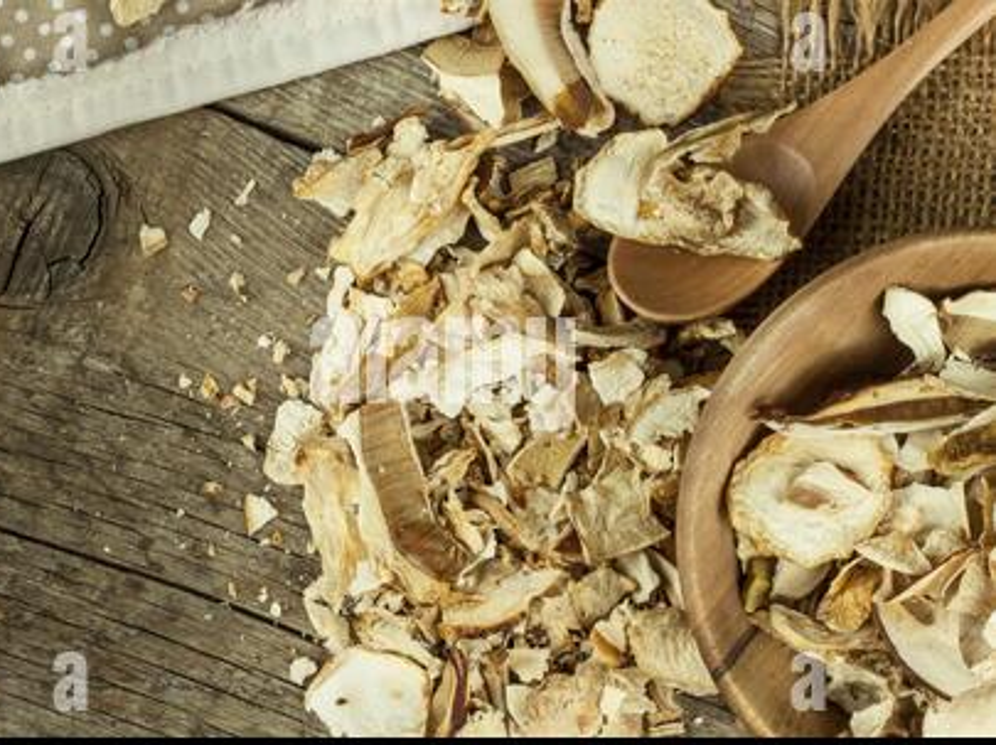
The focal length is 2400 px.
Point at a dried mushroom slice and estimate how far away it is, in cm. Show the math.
Location: (684, 193)
Edge pixels: (579, 173), (788, 220)
Apparent size = √((788 − 579)² + (220 − 173)²) = 214 px
Physical size ≈ 6.0 cm
Depth = focal length × physical size ÷ apparent size = 2400 × 6.0 ÷ 214 = 67.3 cm
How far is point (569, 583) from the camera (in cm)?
69.0
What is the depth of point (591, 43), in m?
0.692
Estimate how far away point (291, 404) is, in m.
0.711
